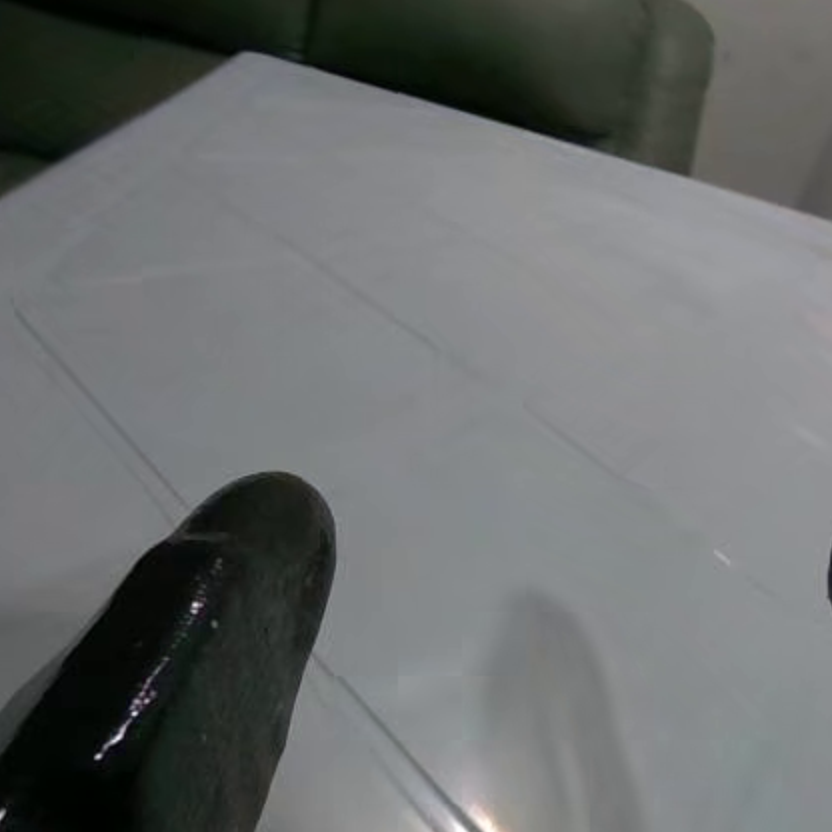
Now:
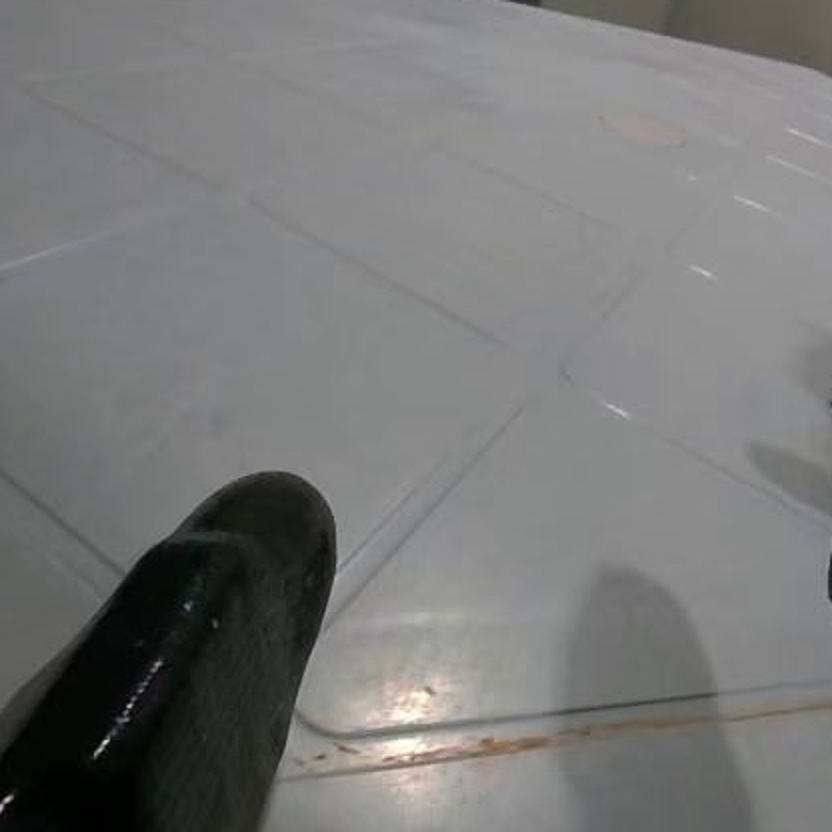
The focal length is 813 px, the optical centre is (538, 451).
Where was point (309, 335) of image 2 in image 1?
[571, 550]
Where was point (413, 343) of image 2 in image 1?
[662, 567]
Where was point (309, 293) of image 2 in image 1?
[564, 501]
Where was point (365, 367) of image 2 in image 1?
[624, 592]
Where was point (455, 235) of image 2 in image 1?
[681, 443]
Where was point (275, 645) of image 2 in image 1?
on the gripper
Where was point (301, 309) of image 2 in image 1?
[559, 519]
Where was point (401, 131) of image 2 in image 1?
[618, 321]
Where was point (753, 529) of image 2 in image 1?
out of view
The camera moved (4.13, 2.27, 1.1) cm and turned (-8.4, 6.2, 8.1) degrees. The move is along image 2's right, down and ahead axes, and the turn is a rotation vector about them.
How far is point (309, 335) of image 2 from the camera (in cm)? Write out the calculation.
In image 1: (571, 550)
Lens distortion: small
Without the rotation = (571, 550) rotated by (8.4, -6.2, -8.1) degrees = (488, 431)
Shift in x = 488 - 309 = 179 px
Pixels from centre = 488 - 538 = -50 px
Depth = (focal length * move right - pixels from centre * move ahead) / shift = (813 * 4.13 - (-50) * 1.1) / 179 = (3357.69 - (-55)) / 179 = 3412.69 / 179 = 19.1 cm
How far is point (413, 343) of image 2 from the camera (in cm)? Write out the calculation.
In image 1: (662, 567)
Lens distortion: small
Without the rotation = (662, 567) rotated by (8.4, -6.2, -8.1) degrees = (579, 435)
Shift in x = 579 - 413 = 166 px
Pixels from centre = 579 - 538 = 41 px
Depth = (focal length * move right - pixels from centre * move ahead) / shift = (813 * 4.13 - 41 * 1.1) / 166 = (3357.69 - 45.1) / 166 = 3312.59 / 166 = 20.0 cm
